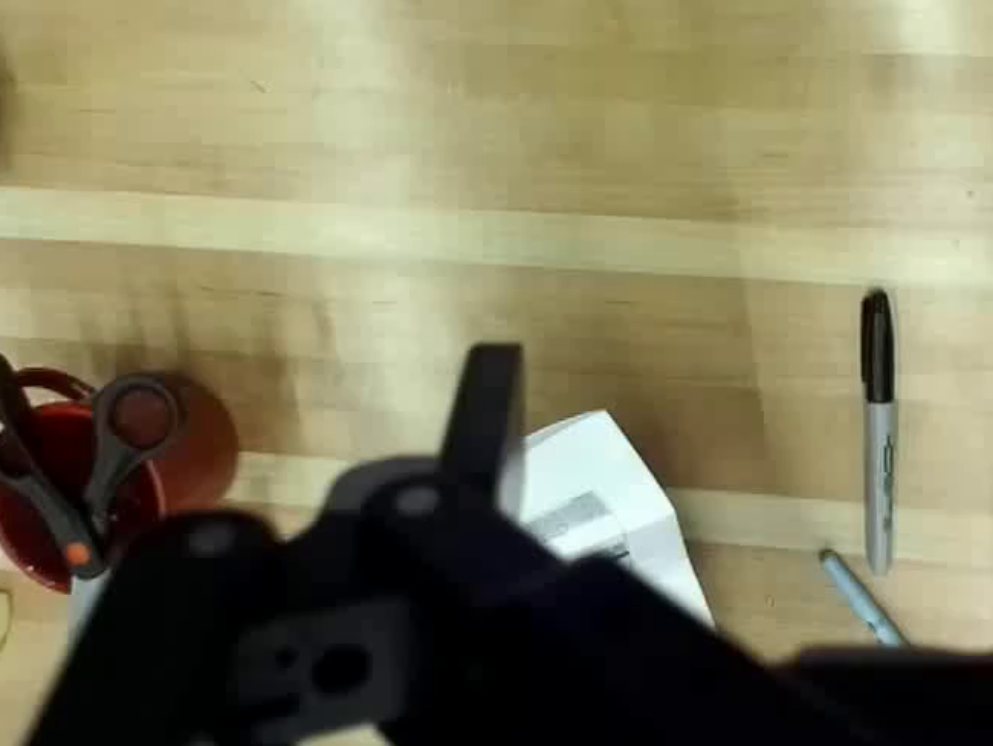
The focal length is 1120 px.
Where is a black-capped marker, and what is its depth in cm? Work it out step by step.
Position in the image: (882, 416)
Edge pixels: (875, 289), (884, 572)
Apparent size = √((884 - 875)² + (572 - 289)²) = 283 px
Physical size ≈ 13.6 cm
Depth = focal length · physical size / apparent size = 1120 · 13.6 / 283 = 53.8 cm
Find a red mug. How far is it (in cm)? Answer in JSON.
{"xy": [207, 451], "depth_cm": 54.8}
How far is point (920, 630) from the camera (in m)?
0.543
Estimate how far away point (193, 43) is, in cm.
54.4
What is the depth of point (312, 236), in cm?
55.1
